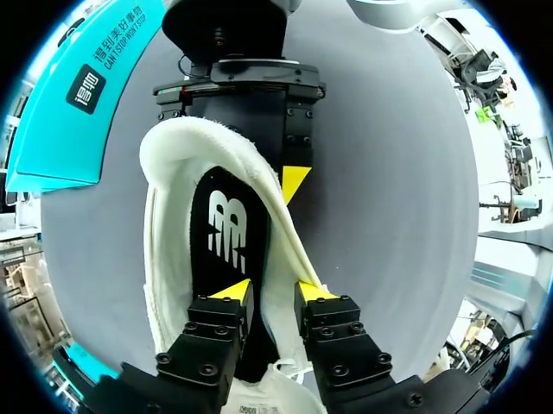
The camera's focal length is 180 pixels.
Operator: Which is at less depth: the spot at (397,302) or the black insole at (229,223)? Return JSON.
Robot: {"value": "black insole at (229,223)"}
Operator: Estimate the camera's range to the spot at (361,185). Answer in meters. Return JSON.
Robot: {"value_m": 0.173}
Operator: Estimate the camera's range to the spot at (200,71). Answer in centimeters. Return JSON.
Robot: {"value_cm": 10.3}
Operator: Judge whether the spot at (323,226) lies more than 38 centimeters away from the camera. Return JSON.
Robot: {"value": false}
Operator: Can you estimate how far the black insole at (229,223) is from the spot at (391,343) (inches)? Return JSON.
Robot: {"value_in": 11.8}
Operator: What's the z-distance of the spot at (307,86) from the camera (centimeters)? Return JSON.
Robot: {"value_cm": 10.2}
